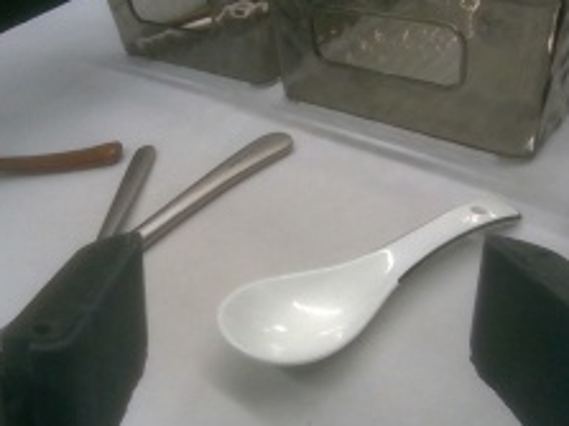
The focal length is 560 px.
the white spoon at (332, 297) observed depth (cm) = 20.3
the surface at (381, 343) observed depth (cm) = 19.9
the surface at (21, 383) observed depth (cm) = 6.5
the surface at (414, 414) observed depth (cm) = 17.7
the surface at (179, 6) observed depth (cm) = 35.9
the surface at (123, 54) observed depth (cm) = 43.2
